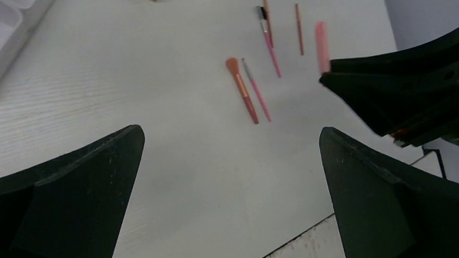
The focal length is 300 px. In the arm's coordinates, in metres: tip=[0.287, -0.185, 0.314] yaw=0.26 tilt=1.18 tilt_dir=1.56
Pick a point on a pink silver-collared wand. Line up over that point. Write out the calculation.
Pink silver-collared wand: at (248, 71)
Going straight down, the gripper lands at: (117, 149)
Gap right in the picture: about 0.196 m
Gap up in the picture: about 0.136 m
Picture right, in the arm's axes = (cos(yaw), sin(yaw)) = (cos(0.26), sin(0.26)) = (0.966, 0.257)
Picture up, in the arm's axes = (-sin(yaw), cos(yaw)) = (-0.257, 0.966)
Move = gap right * picture right + gap up * picture up = 0.196 * (0.966, 0.257) + 0.136 * (-0.257, 0.966) = (0.154, 0.182) m
Target = tip + move = (0.287, -0.185) + (0.154, 0.182) = (0.441, -0.003) m
Distance to move = sqrt(0.154^2 + 0.182^2) = 0.238 m
Lined up before the move (within 0.02 m)? 0.238 >= 0.02, so no
